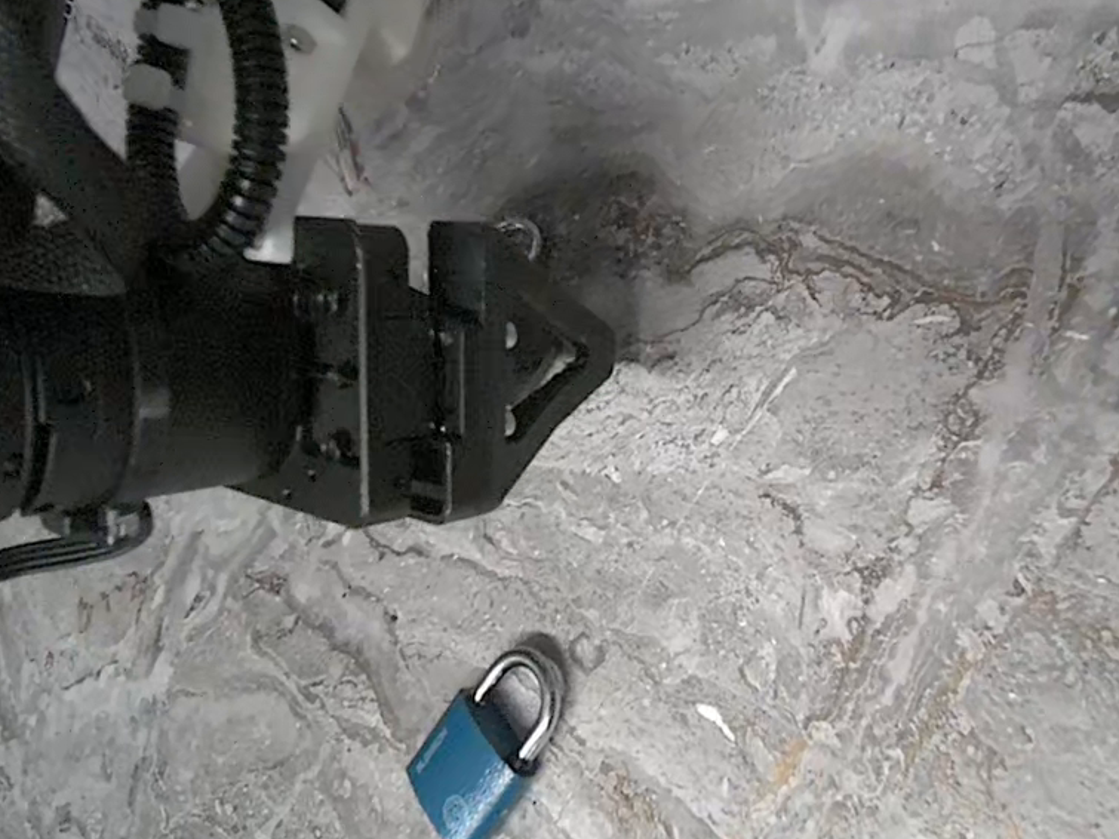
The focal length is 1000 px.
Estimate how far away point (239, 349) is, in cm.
22.0
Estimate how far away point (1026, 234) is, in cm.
26.5
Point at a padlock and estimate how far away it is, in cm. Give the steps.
Pixel: (479, 756)
Edges: (433, 824), (548, 659)
Span in pixels = √((548 − 433)² + (824 − 659)²) = 201 px
Actual span ≈ 6.2 cm
Depth = focal length × actual span ÷ span in pixels = 1000 × 6.2 ÷ 201 = 30.8 cm
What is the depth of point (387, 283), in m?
0.23
